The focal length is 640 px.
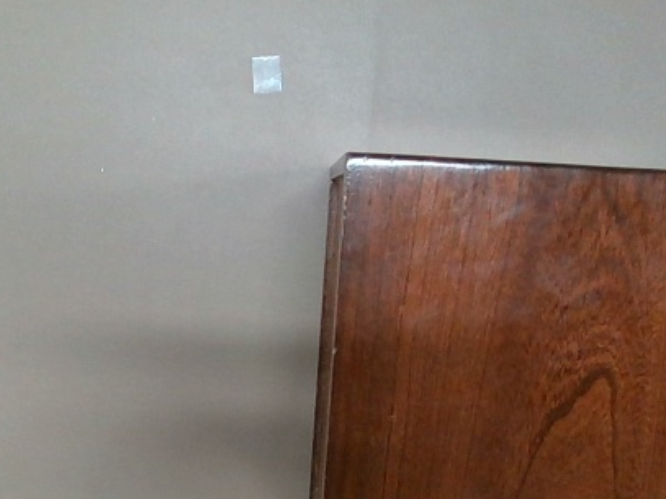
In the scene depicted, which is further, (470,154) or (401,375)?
(470,154)

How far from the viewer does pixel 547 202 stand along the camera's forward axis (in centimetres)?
36.7

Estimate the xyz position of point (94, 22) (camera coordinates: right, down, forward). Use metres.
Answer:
(-0.204, -0.194, 0.542)

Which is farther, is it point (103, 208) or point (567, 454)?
point (103, 208)

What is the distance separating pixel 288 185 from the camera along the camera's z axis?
1.848 feet

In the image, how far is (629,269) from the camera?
0.373 meters

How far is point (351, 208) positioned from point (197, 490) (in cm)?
36.1

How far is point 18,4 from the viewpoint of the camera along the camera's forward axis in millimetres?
536

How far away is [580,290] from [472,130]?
236 millimetres

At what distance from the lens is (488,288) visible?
1.210 feet

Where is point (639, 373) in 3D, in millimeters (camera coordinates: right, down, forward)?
(176, 73, 379)

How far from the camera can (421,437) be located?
374 mm

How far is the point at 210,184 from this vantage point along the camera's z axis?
559mm

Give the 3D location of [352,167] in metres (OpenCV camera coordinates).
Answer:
(0.010, -0.044, 0.359)

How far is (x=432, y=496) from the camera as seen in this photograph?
1.238ft

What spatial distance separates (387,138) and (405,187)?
214mm

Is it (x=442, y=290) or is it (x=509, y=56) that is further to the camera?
(x=509, y=56)

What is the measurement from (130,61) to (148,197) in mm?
116

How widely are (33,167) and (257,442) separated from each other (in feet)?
1.058

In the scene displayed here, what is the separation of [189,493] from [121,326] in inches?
6.83

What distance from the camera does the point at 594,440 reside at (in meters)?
0.381
